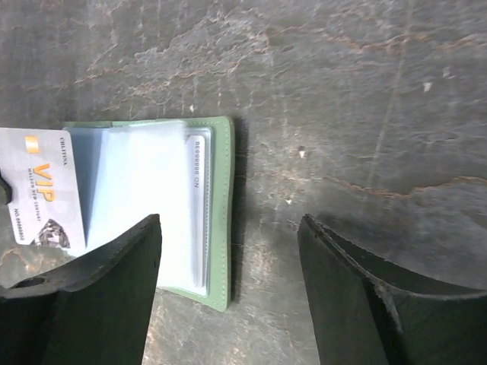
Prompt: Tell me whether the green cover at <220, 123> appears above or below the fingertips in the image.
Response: Above.

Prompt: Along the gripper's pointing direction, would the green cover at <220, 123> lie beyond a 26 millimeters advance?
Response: Yes

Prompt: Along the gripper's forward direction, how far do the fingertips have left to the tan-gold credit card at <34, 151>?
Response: 67 millimeters.

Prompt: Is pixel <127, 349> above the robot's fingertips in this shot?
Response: No.

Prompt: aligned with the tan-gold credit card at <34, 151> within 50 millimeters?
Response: No

